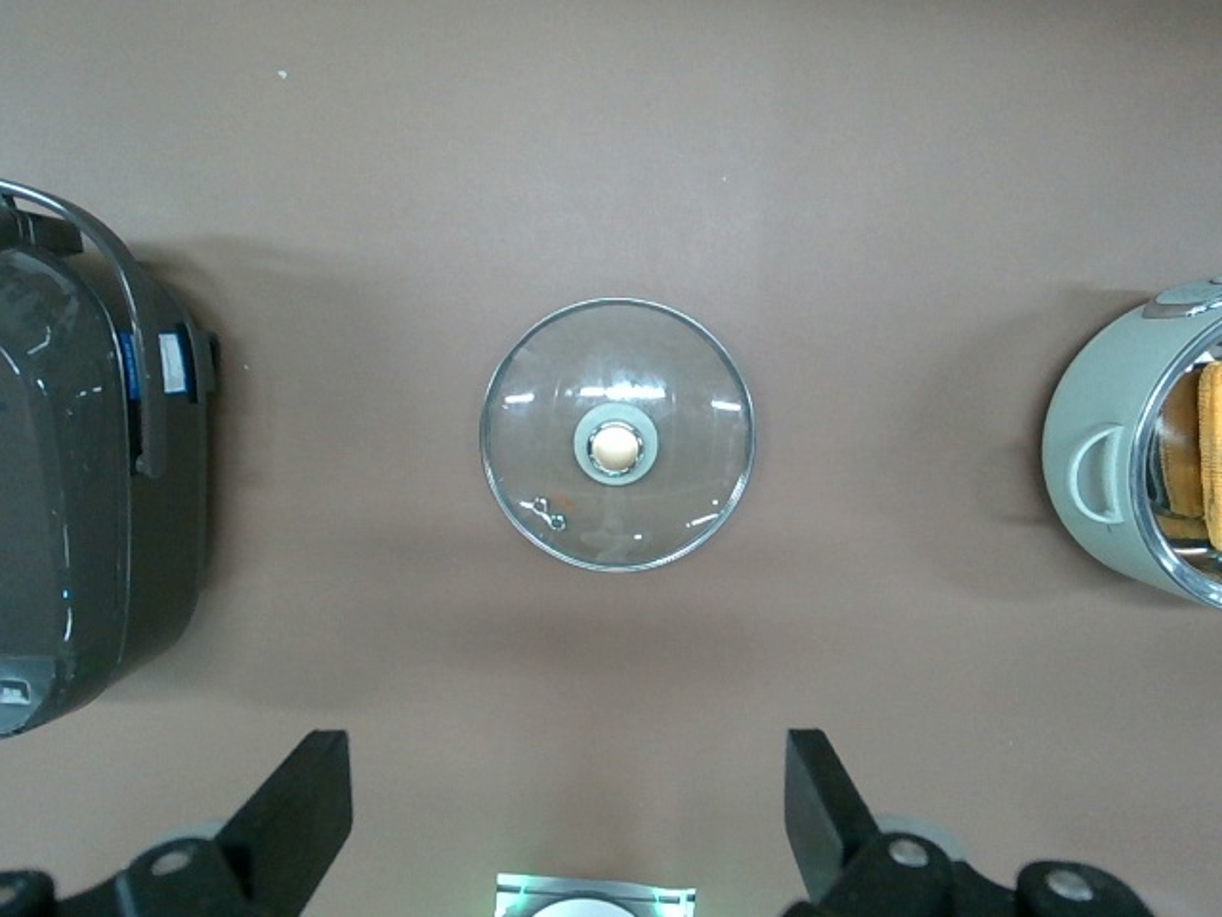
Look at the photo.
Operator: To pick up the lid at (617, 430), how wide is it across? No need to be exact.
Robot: About 0.24 m across.
